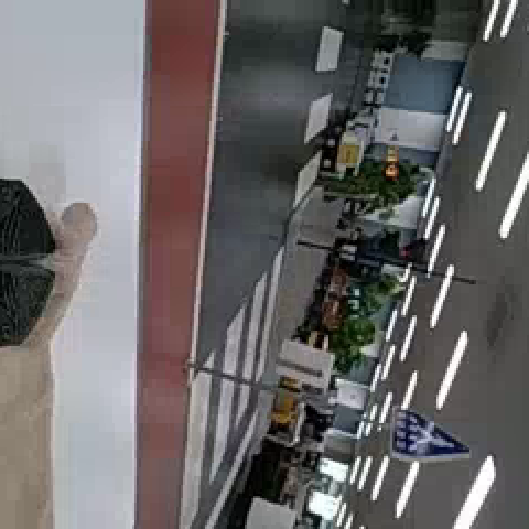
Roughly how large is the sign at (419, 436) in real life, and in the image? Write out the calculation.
True size ~ 41.8 cm
Endpoints: (391, 436), (455, 436)
Apparent size = 455 - 391 = 64 px
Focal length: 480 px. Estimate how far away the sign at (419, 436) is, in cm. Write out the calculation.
Depth = focal length * true size / apparent size = 480 * 41.8 / 64 = 313.5 cm
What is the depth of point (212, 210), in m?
3.53
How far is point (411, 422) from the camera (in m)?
3.26
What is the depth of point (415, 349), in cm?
971.3
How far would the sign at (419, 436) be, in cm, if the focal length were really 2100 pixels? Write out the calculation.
Depth = focal length * true size / apparent size = 2100 * 41.8 / 64 = 1371.6 cm
